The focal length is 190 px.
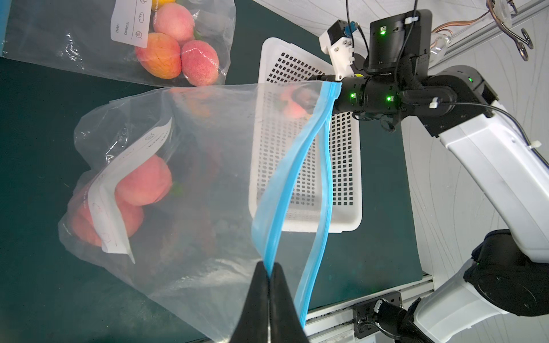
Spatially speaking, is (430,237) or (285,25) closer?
(285,25)

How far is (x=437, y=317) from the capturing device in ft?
1.12

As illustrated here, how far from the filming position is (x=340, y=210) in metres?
0.44

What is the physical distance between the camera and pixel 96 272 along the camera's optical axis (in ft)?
0.92

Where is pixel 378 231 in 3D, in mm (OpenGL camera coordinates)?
(328, -189, -592)

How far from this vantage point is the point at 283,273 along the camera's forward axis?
85 mm

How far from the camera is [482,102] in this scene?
0.22 meters

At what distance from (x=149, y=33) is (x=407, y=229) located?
86.0 centimetres

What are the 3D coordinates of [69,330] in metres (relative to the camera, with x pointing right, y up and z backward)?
(-0.274, -0.209, -0.260)

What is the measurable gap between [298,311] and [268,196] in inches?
3.12

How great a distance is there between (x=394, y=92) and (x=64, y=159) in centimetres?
47.6

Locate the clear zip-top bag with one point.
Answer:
(208,177)

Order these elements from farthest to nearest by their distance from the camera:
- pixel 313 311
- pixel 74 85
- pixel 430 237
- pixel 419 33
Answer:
1. pixel 430 237
2. pixel 313 311
3. pixel 74 85
4. pixel 419 33

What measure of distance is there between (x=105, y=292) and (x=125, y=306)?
0.04 m

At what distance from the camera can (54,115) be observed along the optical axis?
28.4 centimetres

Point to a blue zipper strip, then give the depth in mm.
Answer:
[297,166], 98 mm

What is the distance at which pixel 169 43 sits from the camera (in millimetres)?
317

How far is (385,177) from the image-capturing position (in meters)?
0.66

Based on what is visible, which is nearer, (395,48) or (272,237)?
(272,237)
